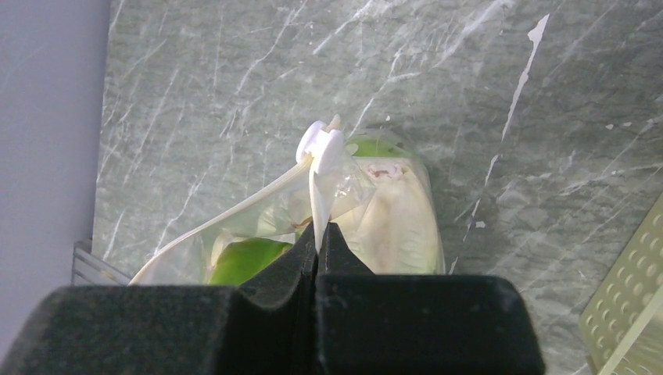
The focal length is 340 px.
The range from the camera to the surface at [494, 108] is 28.5 cm.
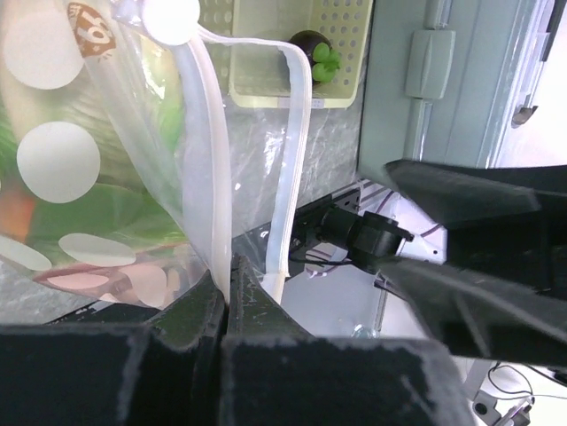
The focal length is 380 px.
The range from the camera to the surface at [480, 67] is 52.7 cm.
